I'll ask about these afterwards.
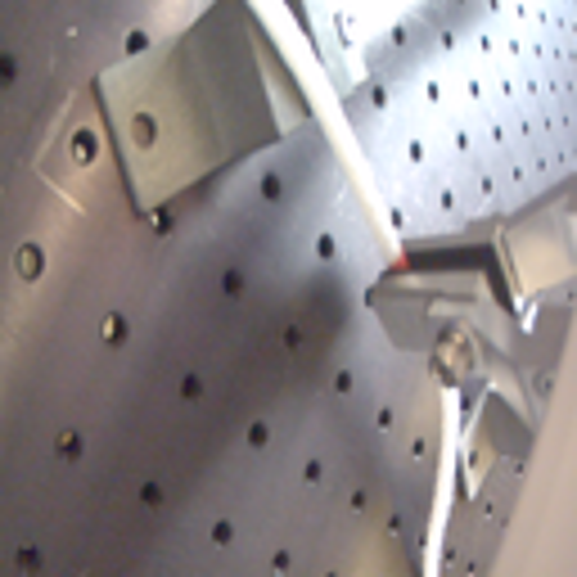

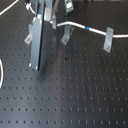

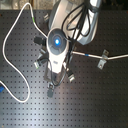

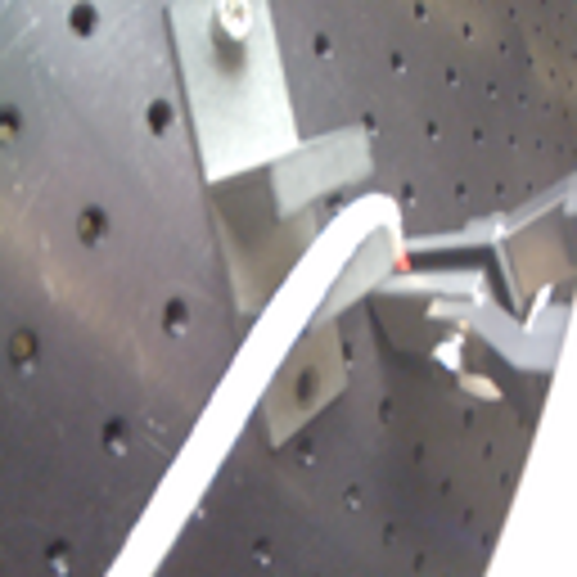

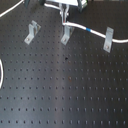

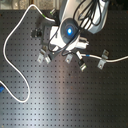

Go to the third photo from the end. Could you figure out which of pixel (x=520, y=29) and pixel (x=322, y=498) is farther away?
pixel (x=520, y=29)
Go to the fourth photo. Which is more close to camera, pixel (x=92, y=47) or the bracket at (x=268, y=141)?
pixel (x=92, y=47)
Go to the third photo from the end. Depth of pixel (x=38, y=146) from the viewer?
8.3 cm
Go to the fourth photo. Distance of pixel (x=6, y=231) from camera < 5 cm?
no
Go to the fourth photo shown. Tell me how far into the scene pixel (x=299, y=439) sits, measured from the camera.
12.6 cm
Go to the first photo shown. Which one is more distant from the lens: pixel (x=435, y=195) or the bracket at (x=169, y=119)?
pixel (x=435, y=195)
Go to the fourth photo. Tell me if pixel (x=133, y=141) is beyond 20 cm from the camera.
no
